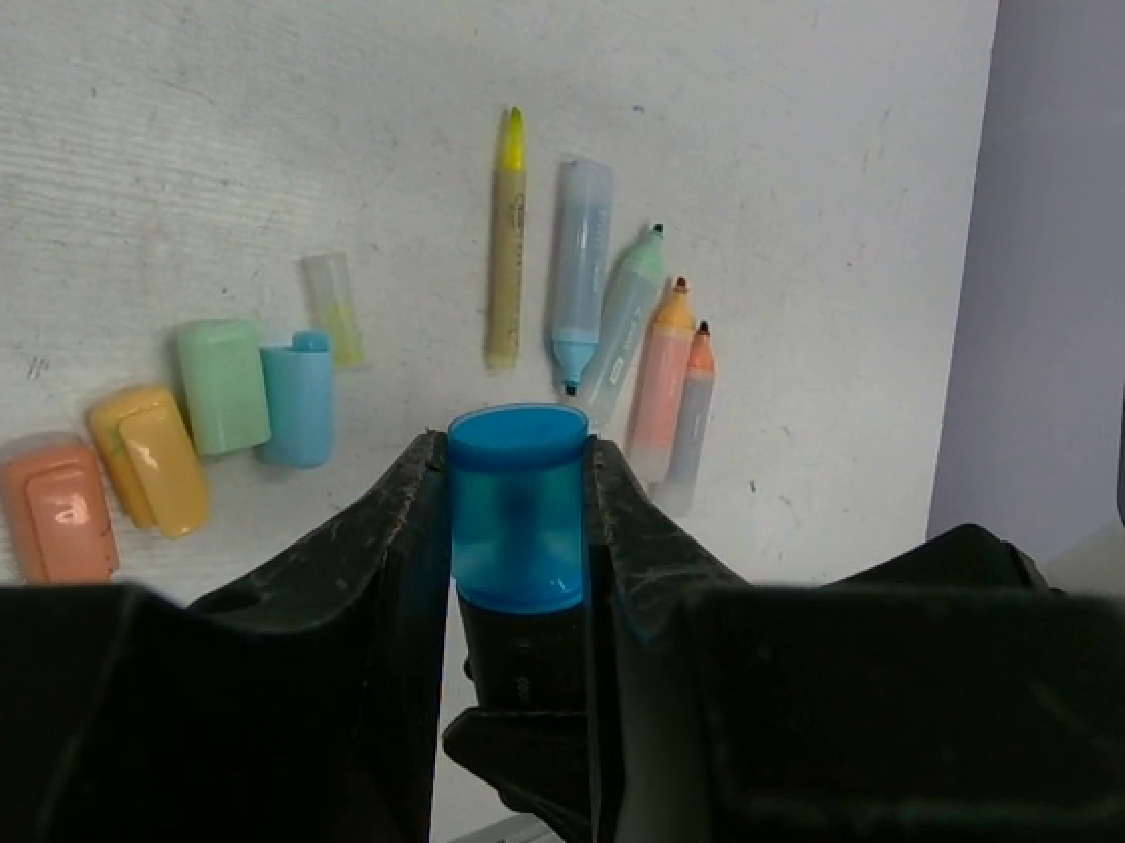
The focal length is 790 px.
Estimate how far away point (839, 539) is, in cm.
55.8
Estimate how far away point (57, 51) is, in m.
0.219
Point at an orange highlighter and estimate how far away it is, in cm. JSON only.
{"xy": [652, 440], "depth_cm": 39.1}
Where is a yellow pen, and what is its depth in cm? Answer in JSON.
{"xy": [509, 202], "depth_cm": 32.0}
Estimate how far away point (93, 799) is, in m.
0.037
